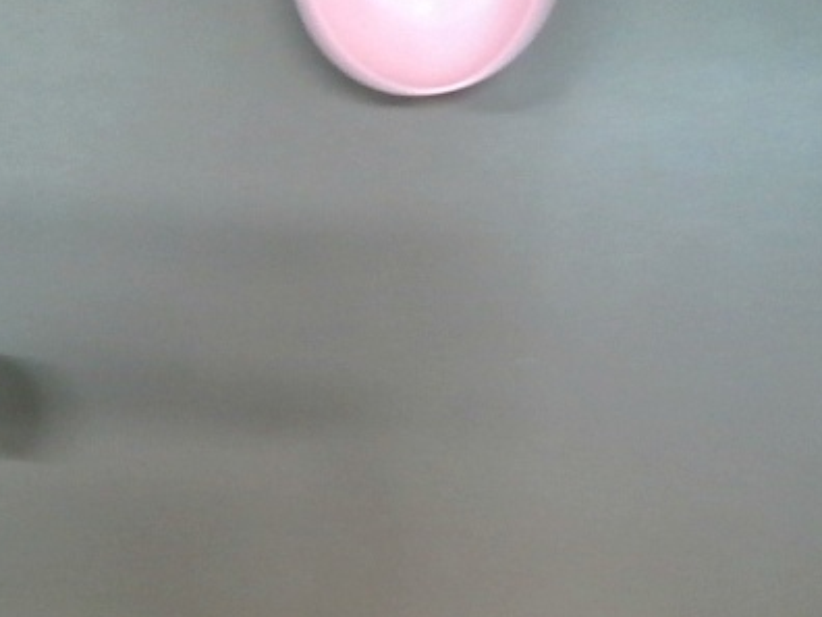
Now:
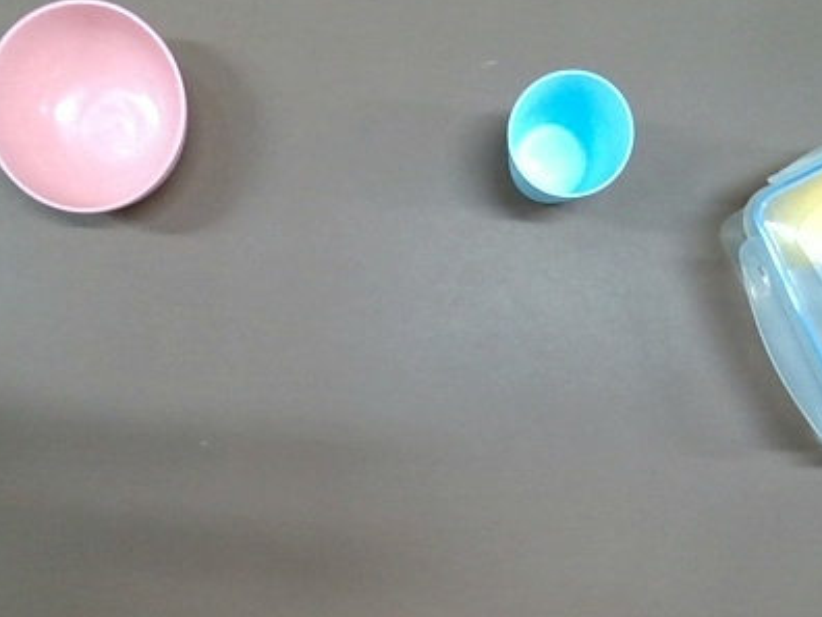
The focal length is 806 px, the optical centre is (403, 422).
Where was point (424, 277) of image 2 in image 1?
[807, 159]
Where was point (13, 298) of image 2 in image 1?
[315, 192]
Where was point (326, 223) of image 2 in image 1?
[693, 94]
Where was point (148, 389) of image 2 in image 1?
[469, 295]
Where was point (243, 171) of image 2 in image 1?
[594, 30]
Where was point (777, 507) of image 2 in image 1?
out of view
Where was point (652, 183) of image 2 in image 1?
out of view
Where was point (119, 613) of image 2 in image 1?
[430, 532]
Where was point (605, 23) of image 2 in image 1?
out of view
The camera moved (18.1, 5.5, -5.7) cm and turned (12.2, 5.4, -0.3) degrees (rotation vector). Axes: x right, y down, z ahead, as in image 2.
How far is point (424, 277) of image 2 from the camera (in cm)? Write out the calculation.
Match in image 1: (807, 159)
Lens distortion: small
With the camera's turn undone = (807, 159) rotated by (-12.2, -5.4, 0.3) degrees = (702, 348)
Disparity in x = 702 - 424 = 278 px
Pixels from centre = 702 - 403 = 299 px
Depth = (focal length * move right - pixels from centre * move ahead) / disparity = (806 * 18.1 - 299 * (-5.7)) / 278 = (14588.6 - (-1704.3)) / 278 = 16292.9 / 278 = 58.6 cm
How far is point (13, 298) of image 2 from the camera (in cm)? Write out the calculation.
Match in image 1: (315, 192)
Lens distortion: small
With the camera's turn undone = (315, 192) rotated by (-12.2, -5.4, 0.3) degrees = (242, 367)
Disparity in x = 242 - 13 = 229 px
Pixels from centre = 242 - 403 = -161 px
Depth = (focal length * move right - pixels from centre * move ahead) / disparity = (806 * 18.1 - (-161) * (-5.7)) / 229 = (14588.6 - 917.7) / 229 = 13670.9 / 229 = 59.7 cm
